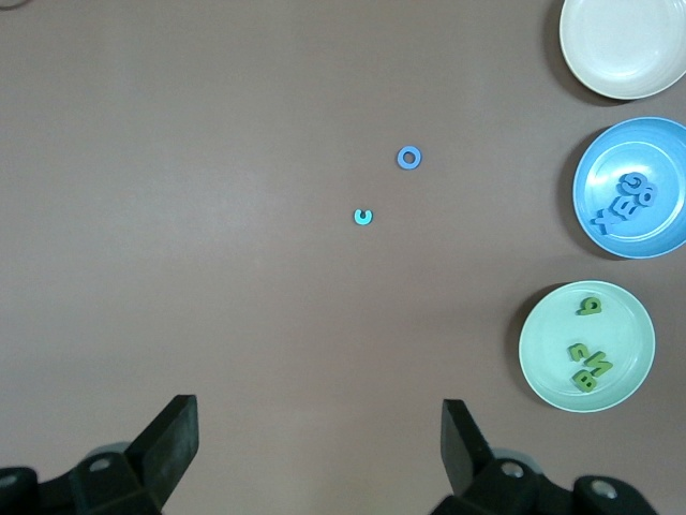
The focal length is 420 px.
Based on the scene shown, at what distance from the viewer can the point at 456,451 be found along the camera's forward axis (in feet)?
0.43

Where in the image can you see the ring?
(407, 158)

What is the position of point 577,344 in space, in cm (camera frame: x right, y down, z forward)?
(34.7, 12.4, 61.9)

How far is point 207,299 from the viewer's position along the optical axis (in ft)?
2.09

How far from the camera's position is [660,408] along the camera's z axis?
2.081 ft

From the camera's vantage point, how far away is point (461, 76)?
597mm

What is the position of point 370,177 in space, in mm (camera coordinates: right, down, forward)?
(35, -124, 613)

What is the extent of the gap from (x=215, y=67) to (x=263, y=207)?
8.46 inches

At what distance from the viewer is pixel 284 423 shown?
0.65 m

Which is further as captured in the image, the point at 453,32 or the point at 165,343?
the point at 165,343

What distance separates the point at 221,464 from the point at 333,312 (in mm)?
307

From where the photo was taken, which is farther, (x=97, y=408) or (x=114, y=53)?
(x=97, y=408)

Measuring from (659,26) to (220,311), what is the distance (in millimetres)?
752

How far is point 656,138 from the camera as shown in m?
0.59

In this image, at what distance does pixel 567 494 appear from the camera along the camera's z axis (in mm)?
103

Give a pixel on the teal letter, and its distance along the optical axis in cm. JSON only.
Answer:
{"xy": [363, 218], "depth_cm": 61.4}

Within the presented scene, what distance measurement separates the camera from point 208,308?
0.64 metres

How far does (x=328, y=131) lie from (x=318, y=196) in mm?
96

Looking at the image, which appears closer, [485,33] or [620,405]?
[485,33]
